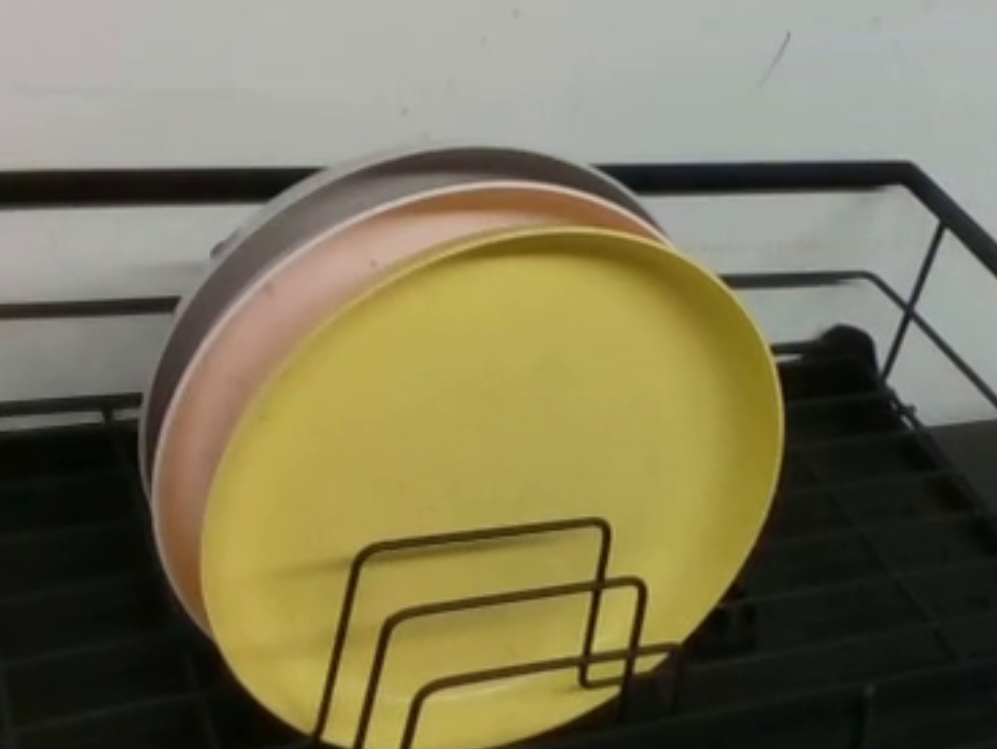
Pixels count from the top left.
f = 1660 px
Q: i wonder if the plate @ column 550, row 374 is wider than 0.3 meters
[a] Yes
[b] No
A: b
